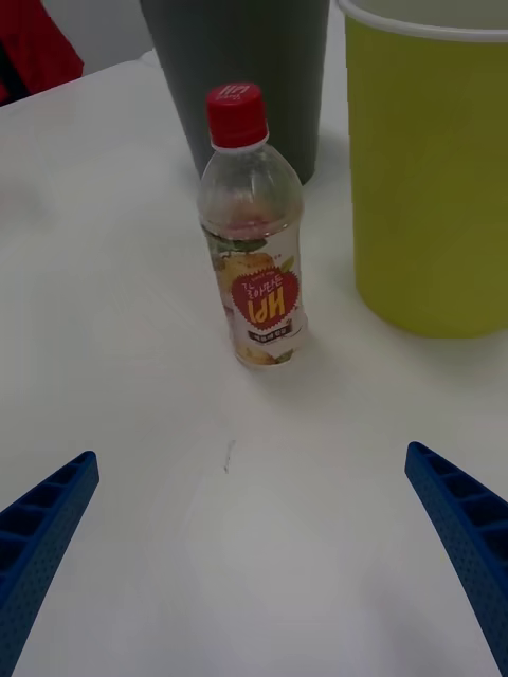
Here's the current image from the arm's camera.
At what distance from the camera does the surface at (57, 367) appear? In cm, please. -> 37.6 cm
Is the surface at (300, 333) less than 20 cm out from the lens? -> nope
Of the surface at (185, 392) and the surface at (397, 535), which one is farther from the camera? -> the surface at (185, 392)
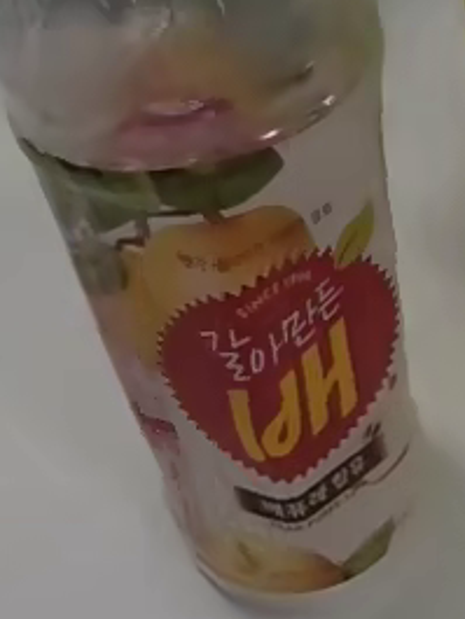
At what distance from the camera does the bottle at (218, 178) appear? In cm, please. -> 14.2 cm
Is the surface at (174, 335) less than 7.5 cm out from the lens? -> nope
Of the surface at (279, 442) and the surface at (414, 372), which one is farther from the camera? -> the surface at (414, 372)
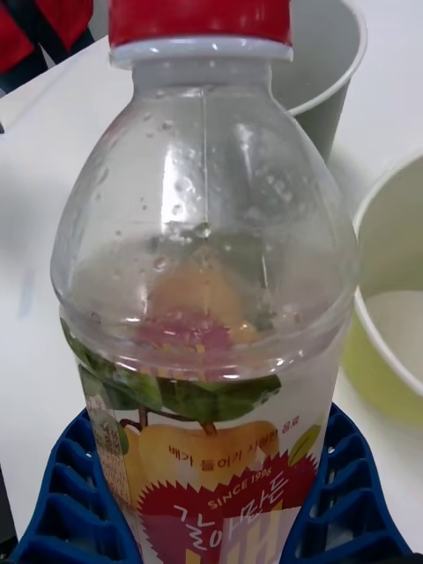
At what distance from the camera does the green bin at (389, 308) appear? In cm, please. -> 42.3 cm
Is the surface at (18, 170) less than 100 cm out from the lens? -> yep
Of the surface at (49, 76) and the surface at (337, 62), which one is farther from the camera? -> the surface at (49, 76)
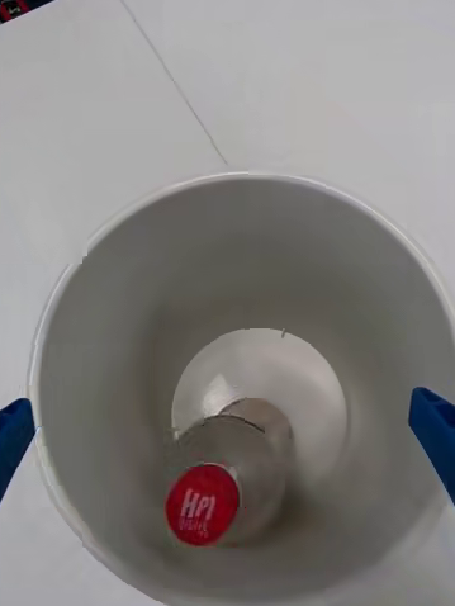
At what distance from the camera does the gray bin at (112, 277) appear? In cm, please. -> 28.0 cm
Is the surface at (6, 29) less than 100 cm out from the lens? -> yep
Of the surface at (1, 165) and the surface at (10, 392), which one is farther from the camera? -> the surface at (1, 165)
